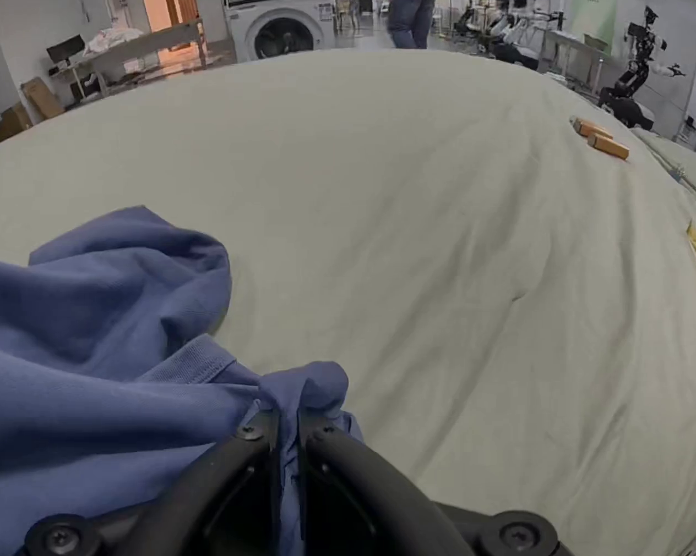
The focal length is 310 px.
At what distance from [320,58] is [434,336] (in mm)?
693

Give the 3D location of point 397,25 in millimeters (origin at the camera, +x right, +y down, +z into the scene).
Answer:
(479, -1964, 1936)

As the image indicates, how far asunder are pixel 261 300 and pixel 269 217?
0.078 meters

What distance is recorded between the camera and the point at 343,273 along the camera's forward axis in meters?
0.174

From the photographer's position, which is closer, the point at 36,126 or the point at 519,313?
the point at 519,313

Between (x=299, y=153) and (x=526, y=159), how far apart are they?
0.730ft

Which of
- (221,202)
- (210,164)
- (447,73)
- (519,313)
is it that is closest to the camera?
(519,313)

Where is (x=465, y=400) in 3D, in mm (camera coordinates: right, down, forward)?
(54, 54, 128)

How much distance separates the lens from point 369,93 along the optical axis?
0.388 metres

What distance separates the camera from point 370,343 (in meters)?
0.146

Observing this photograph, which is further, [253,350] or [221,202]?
[221,202]

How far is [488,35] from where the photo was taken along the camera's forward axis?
3.822 meters

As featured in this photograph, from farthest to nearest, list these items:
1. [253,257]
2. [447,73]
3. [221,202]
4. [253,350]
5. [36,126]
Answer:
[36,126] → [447,73] → [221,202] → [253,257] → [253,350]

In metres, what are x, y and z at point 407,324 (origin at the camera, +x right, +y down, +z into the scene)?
(0.030, 0.023, 0.153)

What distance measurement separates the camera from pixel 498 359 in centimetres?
14.0

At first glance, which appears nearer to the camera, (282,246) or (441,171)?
(282,246)

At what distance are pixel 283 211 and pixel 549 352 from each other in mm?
186

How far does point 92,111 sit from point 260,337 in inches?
33.51

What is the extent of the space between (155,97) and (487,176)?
0.638m

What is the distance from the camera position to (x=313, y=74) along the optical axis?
0.479 meters

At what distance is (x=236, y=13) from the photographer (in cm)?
126.8

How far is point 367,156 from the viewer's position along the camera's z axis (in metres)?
0.261

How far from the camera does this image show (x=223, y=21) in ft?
14.490
